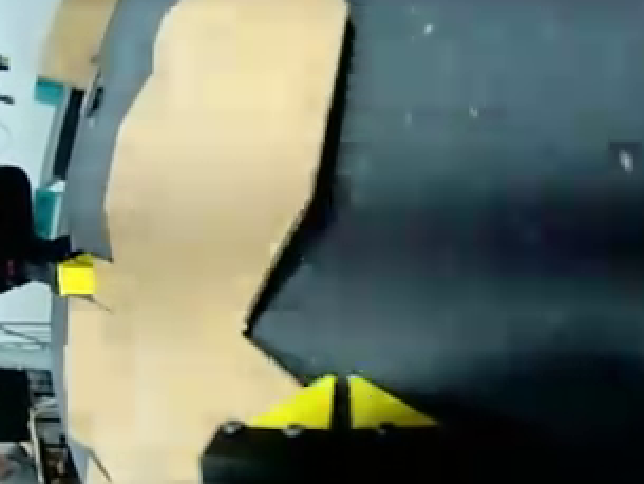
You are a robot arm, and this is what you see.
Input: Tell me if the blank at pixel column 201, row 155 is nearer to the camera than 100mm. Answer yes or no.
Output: No
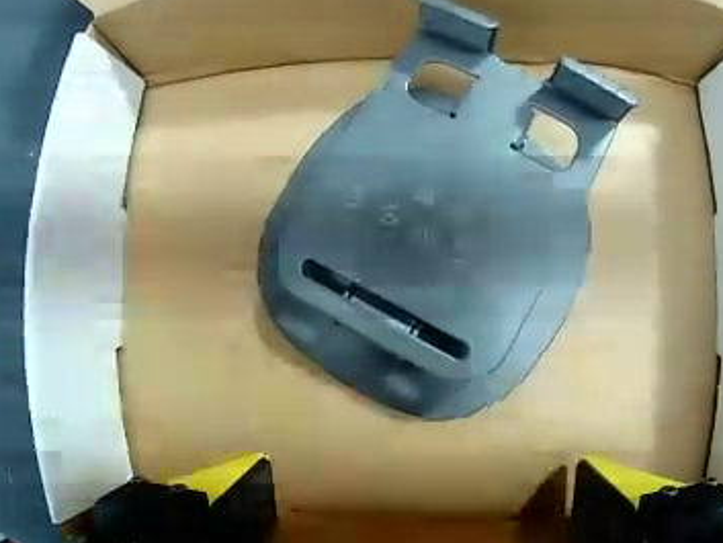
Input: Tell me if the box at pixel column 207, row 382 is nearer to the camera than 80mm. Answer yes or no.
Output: No
